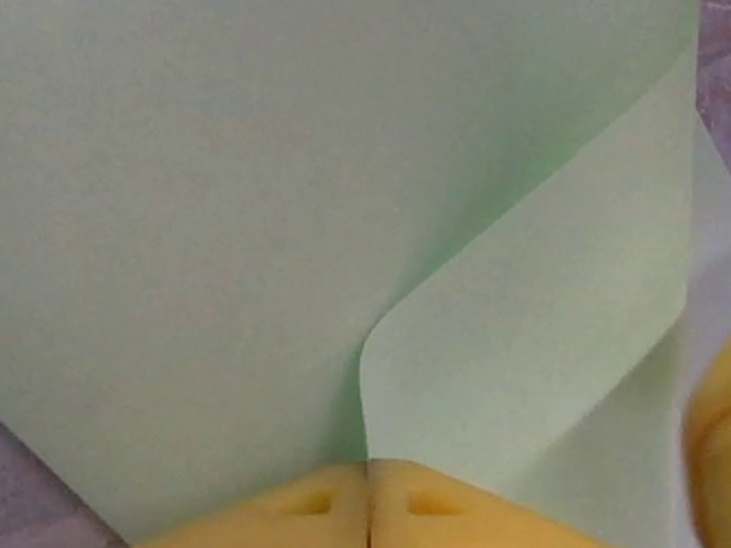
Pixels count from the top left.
Which is closer to the camera if you compare pixel (x=372, y=367) and pixel (x=631, y=75)?
(A) pixel (x=372, y=367)
(B) pixel (x=631, y=75)
=> A
What depth would a depth sensor at the camera report for pixel (x=694, y=330)?
(A) 13.3 centimetres
(B) 44.8 centimetres
(C) 24.4 centimetres
=> A
What's the range from the camera to pixel (x=164, y=193)?
(A) 8.4 centimetres
(B) 5.3 centimetres
=> A
Guess how far pixel (x=190, y=413) is from the lens.
(A) 8.7 centimetres
(B) 4.3 centimetres
=> A
What distance is pixel (x=180, y=372) from the camera at?
(A) 4.0 centimetres
(B) 8.6 centimetres
=> B
Distance of pixel (x=12, y=169) from the lens?
(A) 7.6 centimetres
(B) 14.6 centimetres
=> A
